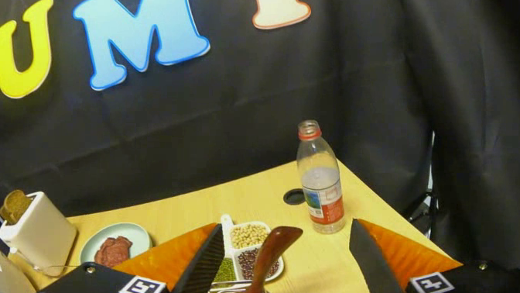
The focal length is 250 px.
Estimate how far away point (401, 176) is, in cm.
70.1
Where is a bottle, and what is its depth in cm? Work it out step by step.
Position in the image: (316, 156)
Edges: (301, 180), (338, 173)
Apparent size = √((338 - 301)² + (180 - 173)²) = 38 px
Actual size ≈ 5.2 cm
Depth = focal length × actual size / apparent size = 250 × 5.2 / 38 = 34.2 cm
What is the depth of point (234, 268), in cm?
31.4
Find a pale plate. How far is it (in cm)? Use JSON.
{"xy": [130, 230], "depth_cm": 42.2}
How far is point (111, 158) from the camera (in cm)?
57.6
